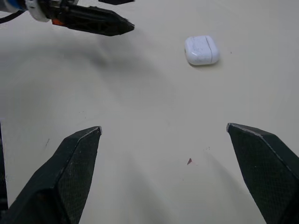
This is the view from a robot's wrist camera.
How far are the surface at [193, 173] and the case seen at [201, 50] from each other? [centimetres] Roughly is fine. 18cm
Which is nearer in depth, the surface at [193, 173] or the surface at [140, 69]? the surface at [193, 173]
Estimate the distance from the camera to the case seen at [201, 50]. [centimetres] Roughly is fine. 26cm
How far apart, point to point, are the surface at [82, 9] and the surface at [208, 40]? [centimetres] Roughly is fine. 18cm
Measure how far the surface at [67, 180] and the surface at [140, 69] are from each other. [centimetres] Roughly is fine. 22cm
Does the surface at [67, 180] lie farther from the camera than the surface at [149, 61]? no
